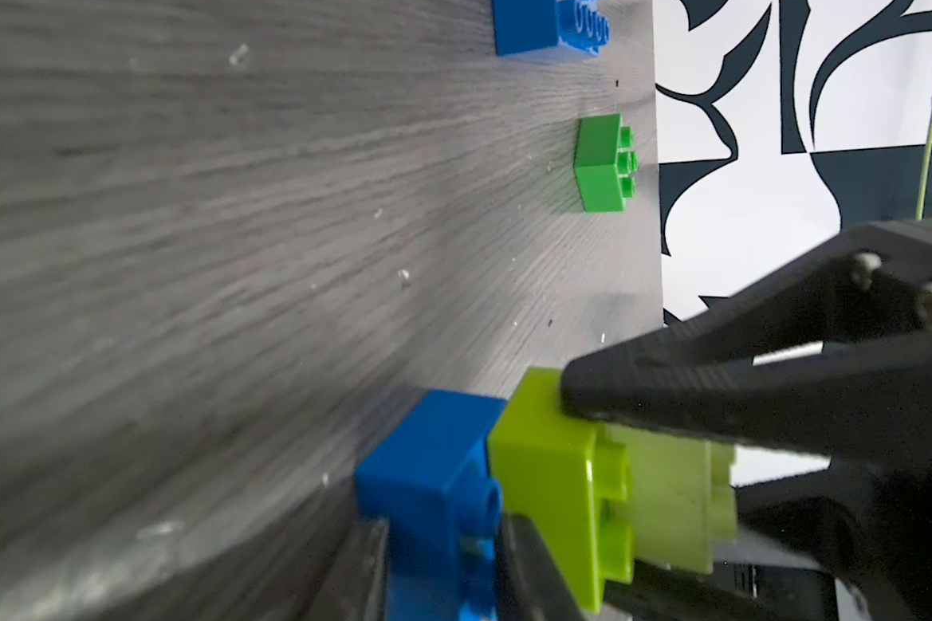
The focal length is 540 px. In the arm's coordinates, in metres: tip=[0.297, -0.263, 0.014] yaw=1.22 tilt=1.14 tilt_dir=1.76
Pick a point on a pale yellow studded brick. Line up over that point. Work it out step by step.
Pale yellow studded brick: at (678, 489)
Spot straight below the gripper: (411, 544)
Gap right in the picture ≈ 0.021 m
Gap up in the picture ≈ 0.010 m
Picture right, in the arm's axes = (cos(yaw), sin(yaw)) = (cos(1.22), sin(1.22)) = (0.344, 0.939)
Picture up, in the arm's axes = (-sin(yaw), cos(yaw)) = (-0.939, 0.344)
Move = gap right × picture right + gap up × picture up = 0.021 × (0.344, 0.939) + 0.010 × (-0.939, 0.344) = (-0.002, 0.023) m
Target = tip + move = (0.297, -0.263) + (-0.002, 0.023) = (0.295, -0.240) m
Length of the move = √((-0.002)² + 0.023²) = 0.023 m
Already lined up (within 0.02 m)? 0.023 ≥ 0.02, so no
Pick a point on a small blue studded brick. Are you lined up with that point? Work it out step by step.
Small blue studded brick: at (423, 475)
Spot straight below the gripper: (411, 544)
Gap right in the picture ≈ -0.013 m (as if seen from straight overhead; perspective puts the point's pixel right of the landing spot)
Gap up in the picture ≈ 0.018 m
Picture right, in the arm's axes = (cos(yaw), sin(yaw)) = (cos(1.22), sin(1.22)) = (0.344, 0.939)
Picture up, in the arm's axes = (-sin(yaw), cos(yaw)) = (-0.939, 0.344)
Move = gap right × picture right + gap up × picture up = -0.013 × (0.344, 0.939) + 0.018 × (-0.939, 0.344) = (-0.021, -0.006) m
Target = tip + move = (0.297, -0.263) + (-0.021, -0.006) = (0.276, -0.269) m
Length of the move = √((-0.021)² + (-0.006)²) = 0.022 m
Lined up (within 0.02 m)? 0.022 ≥ 0.02, so no
